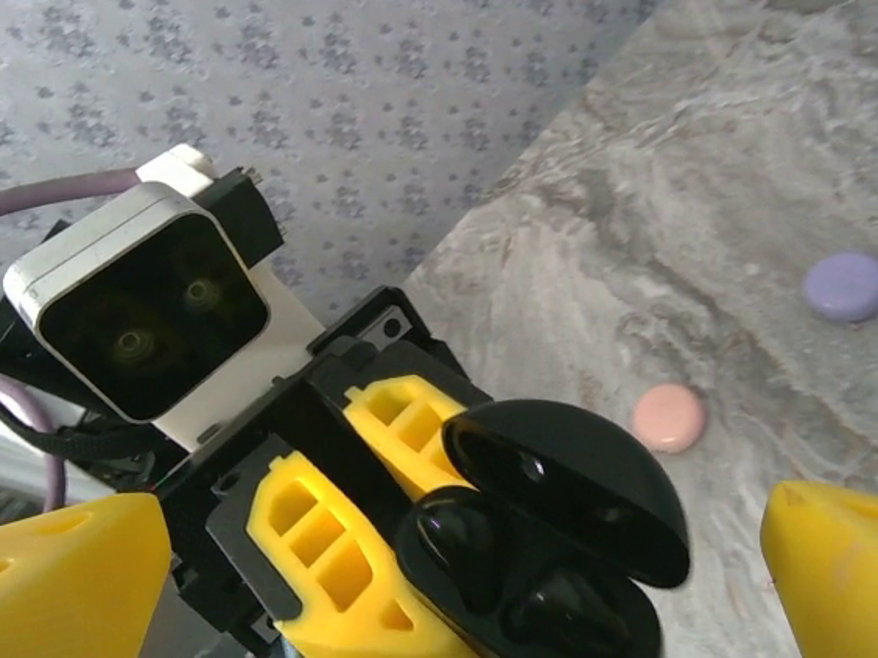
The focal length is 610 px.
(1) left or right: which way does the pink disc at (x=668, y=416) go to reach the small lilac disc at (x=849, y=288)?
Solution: Right
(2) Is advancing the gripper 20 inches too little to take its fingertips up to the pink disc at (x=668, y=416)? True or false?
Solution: False
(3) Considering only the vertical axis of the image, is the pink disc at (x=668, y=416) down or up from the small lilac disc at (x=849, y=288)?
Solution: Down
